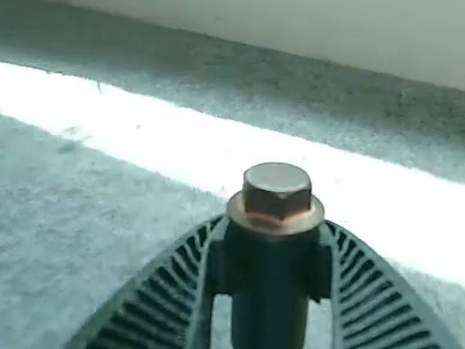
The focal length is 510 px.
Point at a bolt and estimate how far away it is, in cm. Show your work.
Pixel: (277, 189)
Opposite edges: (242, 191), (311, 191)
Span in pixels = 311 - 242 = 69 px
Actual span ≈ 1.5 cm
Distance from the camera = focal length * actual span / span in pixels = 510 * 1.5 / 69 = 11.1 cm
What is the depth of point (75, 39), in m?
0.513
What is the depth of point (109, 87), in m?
0.433
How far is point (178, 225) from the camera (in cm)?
29.6
